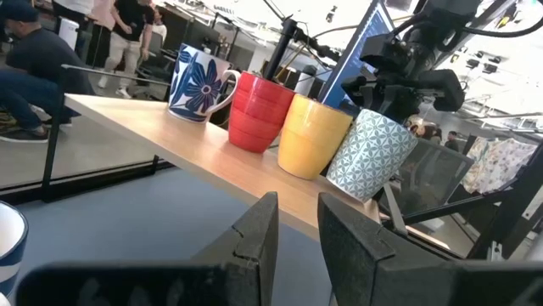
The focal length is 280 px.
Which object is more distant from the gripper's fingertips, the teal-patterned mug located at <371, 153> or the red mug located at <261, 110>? the red mug
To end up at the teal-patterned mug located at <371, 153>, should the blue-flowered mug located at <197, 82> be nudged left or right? right
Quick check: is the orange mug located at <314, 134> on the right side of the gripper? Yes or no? yes
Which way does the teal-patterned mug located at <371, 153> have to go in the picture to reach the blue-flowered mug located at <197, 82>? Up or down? up
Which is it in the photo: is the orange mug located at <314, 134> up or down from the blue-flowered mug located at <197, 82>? down
